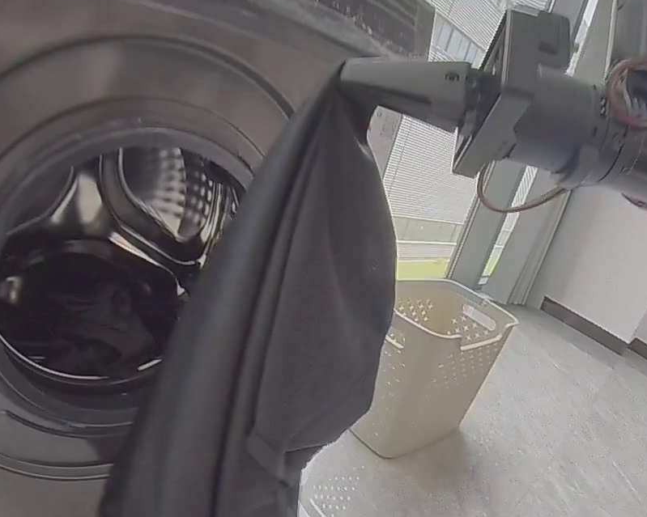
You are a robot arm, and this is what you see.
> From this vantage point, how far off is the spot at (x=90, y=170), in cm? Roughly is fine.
Approx. 57 centimetres
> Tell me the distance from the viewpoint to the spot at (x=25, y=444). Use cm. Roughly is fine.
Approx. 35 centimetres
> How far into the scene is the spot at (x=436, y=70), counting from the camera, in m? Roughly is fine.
Approx. 0.20 metres
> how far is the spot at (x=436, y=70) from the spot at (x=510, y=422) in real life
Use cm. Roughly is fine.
Approx. 128 centimetres
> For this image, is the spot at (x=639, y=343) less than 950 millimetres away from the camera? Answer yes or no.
No
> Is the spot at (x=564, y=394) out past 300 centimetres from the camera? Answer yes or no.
No
